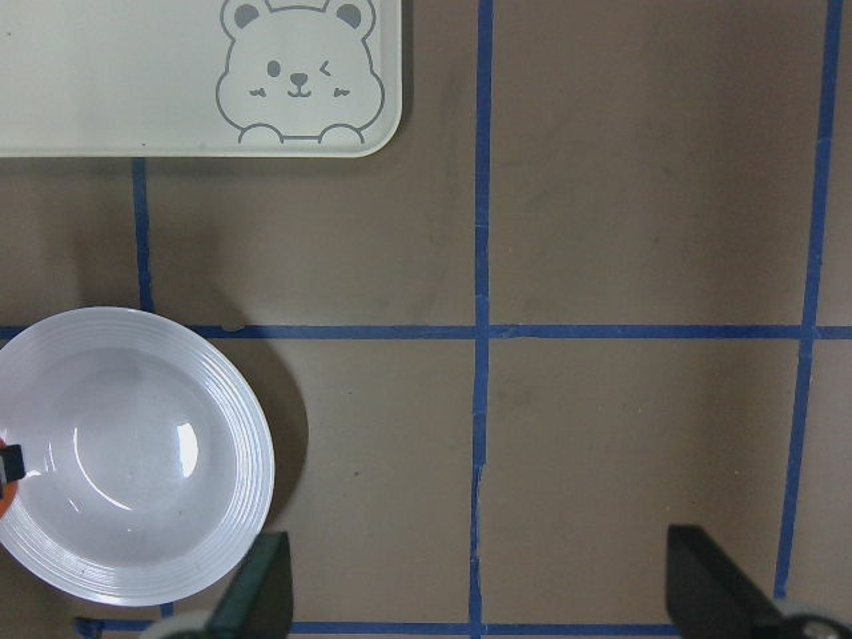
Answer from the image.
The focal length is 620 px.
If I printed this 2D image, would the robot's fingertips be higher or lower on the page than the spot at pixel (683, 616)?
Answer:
Higher
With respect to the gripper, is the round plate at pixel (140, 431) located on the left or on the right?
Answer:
Left
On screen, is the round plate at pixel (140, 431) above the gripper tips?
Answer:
Yes
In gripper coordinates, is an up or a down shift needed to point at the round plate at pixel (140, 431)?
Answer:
Down
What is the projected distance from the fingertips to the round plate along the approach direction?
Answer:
29.8 cm
